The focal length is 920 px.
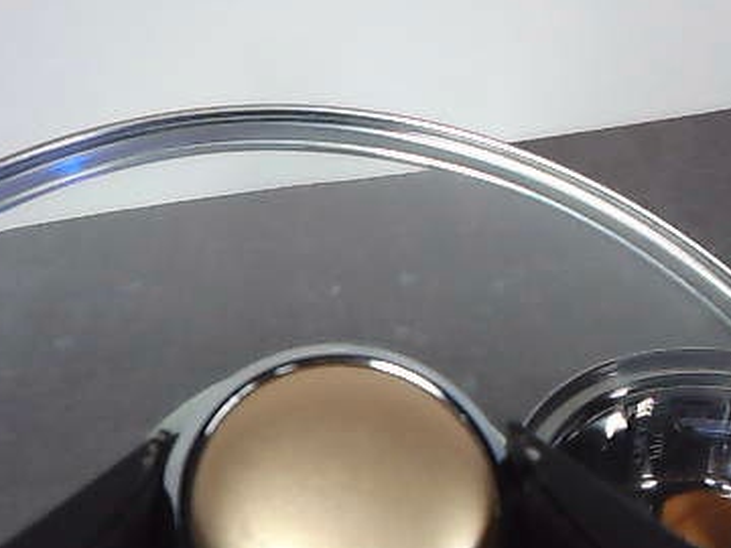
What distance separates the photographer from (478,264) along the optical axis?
0.814 metres

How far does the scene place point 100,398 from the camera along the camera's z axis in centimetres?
71.5

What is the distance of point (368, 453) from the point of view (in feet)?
0.348

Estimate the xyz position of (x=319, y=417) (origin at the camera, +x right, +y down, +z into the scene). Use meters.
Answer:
(-0.005, 0.017, 0.110)

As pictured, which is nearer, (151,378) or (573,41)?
(151,378)

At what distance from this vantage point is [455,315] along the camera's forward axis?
2.492 ft

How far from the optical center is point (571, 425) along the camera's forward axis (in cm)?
47.9

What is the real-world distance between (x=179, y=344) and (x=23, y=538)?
0.677m

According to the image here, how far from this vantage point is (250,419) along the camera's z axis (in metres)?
0.110

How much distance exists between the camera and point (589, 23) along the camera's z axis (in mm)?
916

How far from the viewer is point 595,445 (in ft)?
1.563

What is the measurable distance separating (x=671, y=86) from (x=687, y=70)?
2.2 cm

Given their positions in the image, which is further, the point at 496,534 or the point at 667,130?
the point at 667,130

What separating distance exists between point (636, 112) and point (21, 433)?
0.689 m

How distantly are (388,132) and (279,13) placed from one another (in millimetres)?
641

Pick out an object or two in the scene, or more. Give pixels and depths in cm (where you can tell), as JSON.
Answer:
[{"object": "glass lid", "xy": [82, 293]}, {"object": "open steamer", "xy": [652, 435], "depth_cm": 47.9}]

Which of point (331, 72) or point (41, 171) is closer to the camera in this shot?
point (41, 171)

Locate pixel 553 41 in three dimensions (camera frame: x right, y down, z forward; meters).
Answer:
(0.186, -0.231, 0.921)
